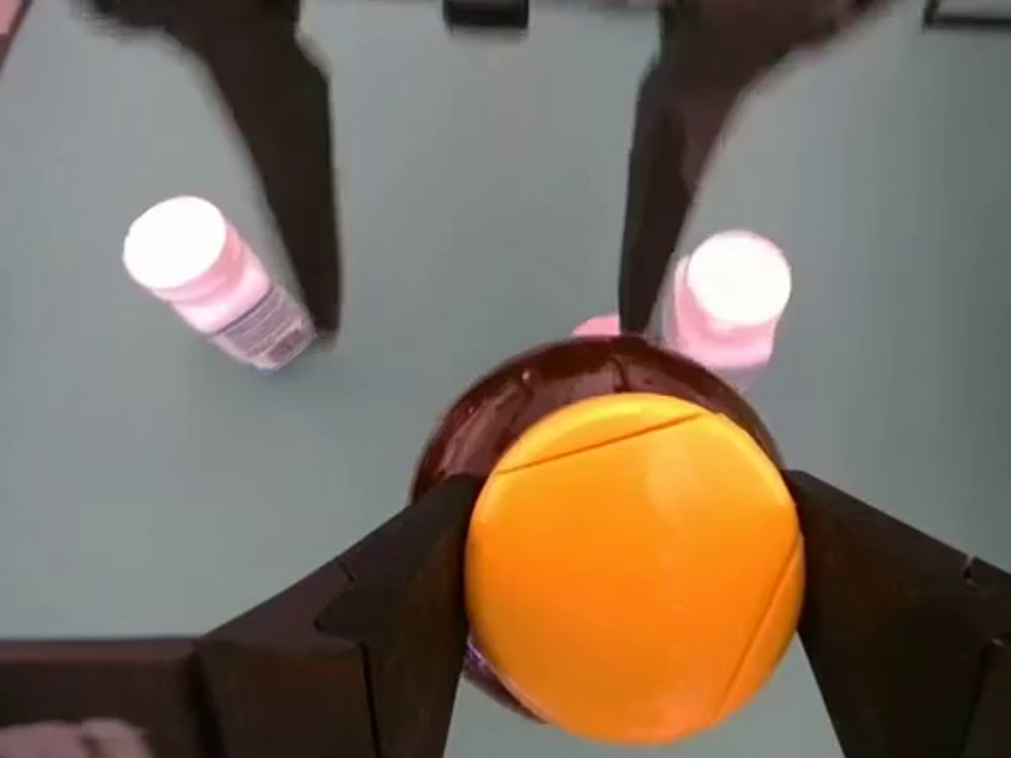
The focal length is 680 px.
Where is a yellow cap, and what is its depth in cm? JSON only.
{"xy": [632, 567], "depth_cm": 8.4}
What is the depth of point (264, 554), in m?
0.303
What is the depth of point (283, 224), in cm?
15.2
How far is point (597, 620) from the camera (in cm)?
8.4
